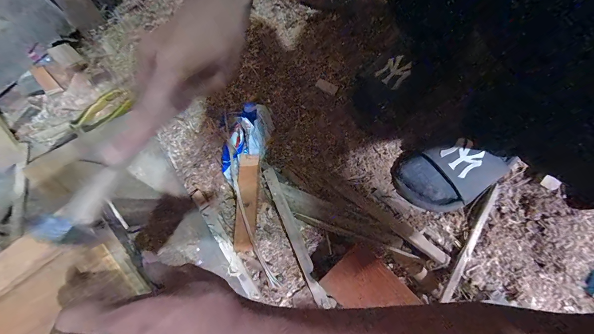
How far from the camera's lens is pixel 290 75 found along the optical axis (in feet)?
1.72

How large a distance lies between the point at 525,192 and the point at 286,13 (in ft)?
1.80

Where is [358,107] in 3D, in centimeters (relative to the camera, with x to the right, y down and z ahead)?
(10.9, -10.6, 47.5)

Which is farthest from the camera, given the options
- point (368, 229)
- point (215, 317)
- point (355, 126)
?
point (355, 126)

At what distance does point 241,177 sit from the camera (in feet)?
1.40

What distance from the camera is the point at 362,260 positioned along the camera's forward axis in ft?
1.36

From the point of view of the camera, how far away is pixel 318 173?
460mm

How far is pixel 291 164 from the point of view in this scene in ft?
1.50

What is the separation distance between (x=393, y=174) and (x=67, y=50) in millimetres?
650

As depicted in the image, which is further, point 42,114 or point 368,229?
point 42,114

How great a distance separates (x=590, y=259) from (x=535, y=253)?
0.08 metres

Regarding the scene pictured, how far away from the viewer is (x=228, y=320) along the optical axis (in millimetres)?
201

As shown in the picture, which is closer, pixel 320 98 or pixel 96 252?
pixel 96 252

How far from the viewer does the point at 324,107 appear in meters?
0.48

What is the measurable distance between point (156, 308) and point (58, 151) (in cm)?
39.8

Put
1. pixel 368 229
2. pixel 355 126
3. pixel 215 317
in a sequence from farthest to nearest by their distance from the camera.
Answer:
pixel 355 126 → pixel 368 229 → pixel 215 317

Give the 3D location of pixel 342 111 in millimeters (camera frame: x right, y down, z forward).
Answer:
(80, -99, 475)

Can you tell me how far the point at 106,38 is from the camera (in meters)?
0.54

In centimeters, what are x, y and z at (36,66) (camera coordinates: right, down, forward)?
(-48.9, -18.8, 49.9)

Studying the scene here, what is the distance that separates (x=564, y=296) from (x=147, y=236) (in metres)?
0.64

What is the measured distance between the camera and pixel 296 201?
1.448 feet

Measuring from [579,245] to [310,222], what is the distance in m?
0.42

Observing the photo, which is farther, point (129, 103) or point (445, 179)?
point (129, 103)
